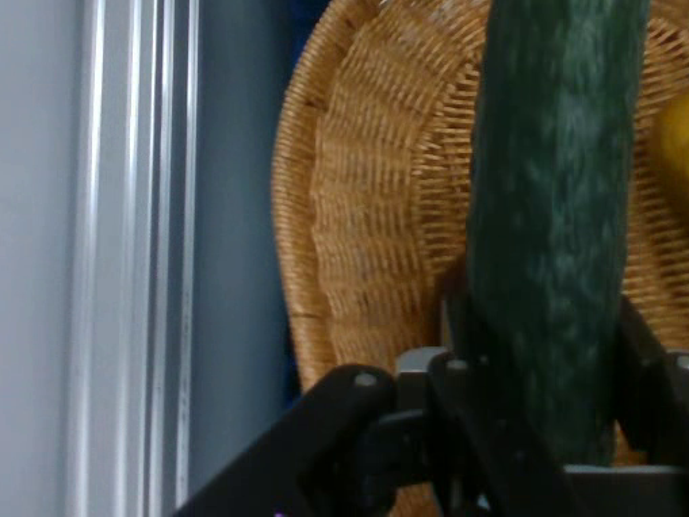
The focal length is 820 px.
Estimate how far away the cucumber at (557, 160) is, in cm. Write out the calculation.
Actual span ~ 2.9 cm
Edges: (474, 154), (631, 167)
Span in pixels = sqrt((631 - 474)**2 + (167 - 154)**2) = 158 px
Distance = focal length * actual span / span in pixels = 820 * 2.9 / 158 = 15.1 cm
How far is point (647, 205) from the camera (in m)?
0.383
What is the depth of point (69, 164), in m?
0.560
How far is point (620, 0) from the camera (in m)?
0.144
